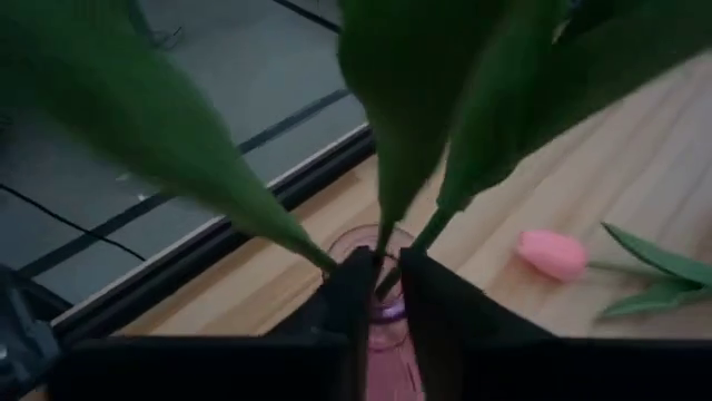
**How far must the end effector move forward until its tips are level with the dim green leaf at (671, 293)? Use a full sentence.**
Projected onto the approach axis, the distance from the fingertips to the dim green leaf at (671, 293) comes to 115 mm.

**Which way should I jog the tool to line it up with the dim green leaf at (671, 293), left or right? Use a full sentence.**
To line up with the dim green leaf at (671, 293), the gripper must shift right.

**In image space from the wrist cam, does the gripper go up or down toward the dim green leaf at (671, 293)? Use a full sentence.**
From the wrist cam's viewpoint, getting the tool on the dim green leaf at (671, 293) means going down.

